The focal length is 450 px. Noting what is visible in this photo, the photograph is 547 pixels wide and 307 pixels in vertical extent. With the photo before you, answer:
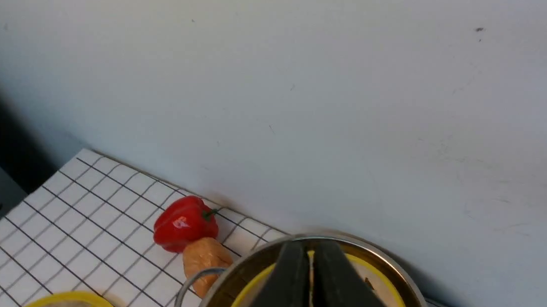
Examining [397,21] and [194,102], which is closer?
[397,21]

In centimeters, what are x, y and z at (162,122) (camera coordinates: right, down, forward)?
(-15.7, -4.4, 65.1)

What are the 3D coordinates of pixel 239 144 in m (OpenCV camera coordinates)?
(-0.043, -0.011, 0.572)

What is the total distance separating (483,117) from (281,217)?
38.2 cm

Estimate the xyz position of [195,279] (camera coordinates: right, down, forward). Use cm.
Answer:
(-10.4, 16.9, 61.0)

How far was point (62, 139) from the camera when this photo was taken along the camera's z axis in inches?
38.62

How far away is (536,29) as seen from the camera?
0.870 ft

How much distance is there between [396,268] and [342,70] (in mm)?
269

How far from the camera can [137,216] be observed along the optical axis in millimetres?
802

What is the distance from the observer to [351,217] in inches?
21.59

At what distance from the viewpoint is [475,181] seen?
385 mm

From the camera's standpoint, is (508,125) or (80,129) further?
(80,129)

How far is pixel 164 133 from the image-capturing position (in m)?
0.676

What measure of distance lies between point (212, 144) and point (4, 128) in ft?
2.765

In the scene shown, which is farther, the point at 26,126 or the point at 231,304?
the point at 26,126

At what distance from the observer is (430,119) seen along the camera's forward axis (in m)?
0.362

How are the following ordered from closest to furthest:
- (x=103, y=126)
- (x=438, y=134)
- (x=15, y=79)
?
(x=438, y=134) → (x=103, y=126) → (x=15, y=79)

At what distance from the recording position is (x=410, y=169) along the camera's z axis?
0.422 m

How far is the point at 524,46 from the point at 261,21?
0.208 m

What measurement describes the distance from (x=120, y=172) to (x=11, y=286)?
262mm

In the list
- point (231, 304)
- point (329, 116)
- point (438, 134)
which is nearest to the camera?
point (438, 134)

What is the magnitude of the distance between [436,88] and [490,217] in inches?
5.88

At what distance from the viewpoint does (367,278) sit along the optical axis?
547mm
